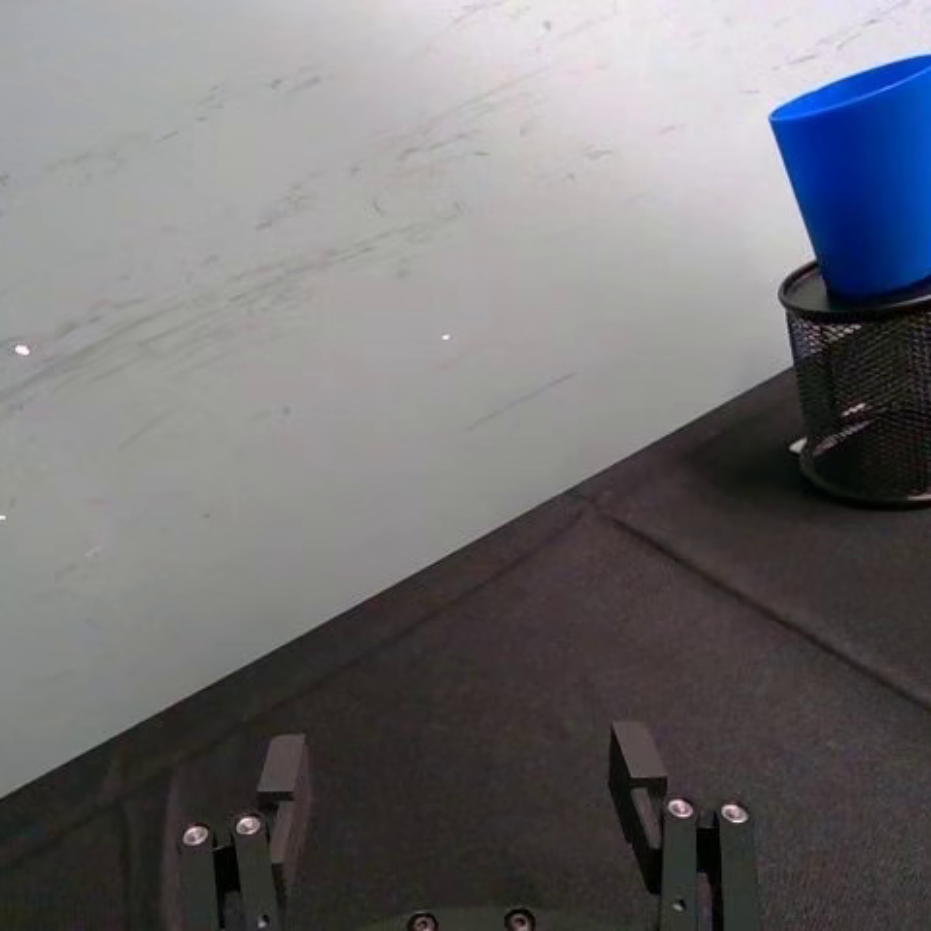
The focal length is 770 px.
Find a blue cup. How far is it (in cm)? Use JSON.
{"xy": [860, 136], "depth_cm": 29.3}
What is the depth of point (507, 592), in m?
0.405
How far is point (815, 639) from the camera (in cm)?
30.0
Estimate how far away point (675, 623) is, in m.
0.338
